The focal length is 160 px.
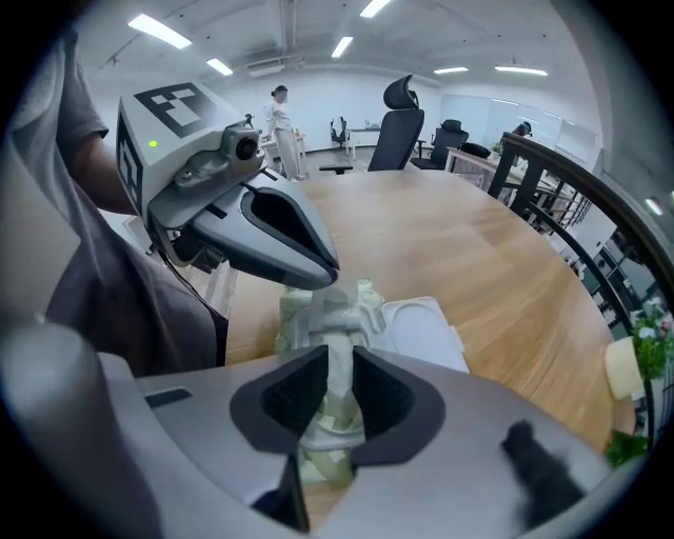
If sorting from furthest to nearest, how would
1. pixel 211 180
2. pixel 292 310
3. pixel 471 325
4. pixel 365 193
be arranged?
pixel 365 193 → pixel 471 325 → pixel 292 310 → pixel 211 180

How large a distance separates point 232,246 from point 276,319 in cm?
13.5

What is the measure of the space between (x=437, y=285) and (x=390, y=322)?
0.437 ft

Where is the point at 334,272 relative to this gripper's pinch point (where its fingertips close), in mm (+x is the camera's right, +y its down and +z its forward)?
(2, -51, 16)

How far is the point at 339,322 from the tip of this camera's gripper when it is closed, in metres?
0.019

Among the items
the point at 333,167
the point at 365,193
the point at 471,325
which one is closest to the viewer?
the point at 471,325

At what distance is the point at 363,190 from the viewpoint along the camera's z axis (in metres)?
0.437

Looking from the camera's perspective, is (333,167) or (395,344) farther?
(333,167)

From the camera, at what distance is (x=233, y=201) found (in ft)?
0.301

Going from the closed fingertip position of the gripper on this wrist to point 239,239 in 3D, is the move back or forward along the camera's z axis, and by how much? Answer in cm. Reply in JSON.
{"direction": "back", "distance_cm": 2.0}

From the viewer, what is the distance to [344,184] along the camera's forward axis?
47.4cm

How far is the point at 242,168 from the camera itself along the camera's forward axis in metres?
0.097

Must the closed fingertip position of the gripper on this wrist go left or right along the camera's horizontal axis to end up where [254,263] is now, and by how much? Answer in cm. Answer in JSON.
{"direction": "left", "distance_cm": 4.8}

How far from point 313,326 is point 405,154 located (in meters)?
0.814

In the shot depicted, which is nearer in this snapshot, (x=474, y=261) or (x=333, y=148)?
(x=474, y=261)

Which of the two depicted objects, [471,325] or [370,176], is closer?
[471,325]

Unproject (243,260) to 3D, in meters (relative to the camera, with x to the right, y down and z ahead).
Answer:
(-0.061, -0.005, 0.092)

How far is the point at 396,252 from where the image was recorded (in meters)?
0.261

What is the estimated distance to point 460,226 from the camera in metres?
0.304

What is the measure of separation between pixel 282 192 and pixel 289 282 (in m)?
0.078

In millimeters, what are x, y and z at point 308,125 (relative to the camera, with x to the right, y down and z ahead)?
(-1023, -4553, 3983)

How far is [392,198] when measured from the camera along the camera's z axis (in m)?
0.393

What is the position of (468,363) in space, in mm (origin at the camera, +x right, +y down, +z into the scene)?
(148, 110, 139)

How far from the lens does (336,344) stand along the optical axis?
4.40 inches

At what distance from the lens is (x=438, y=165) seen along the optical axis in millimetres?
1778

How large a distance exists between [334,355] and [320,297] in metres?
0.051

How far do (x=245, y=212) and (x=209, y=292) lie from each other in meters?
1.654
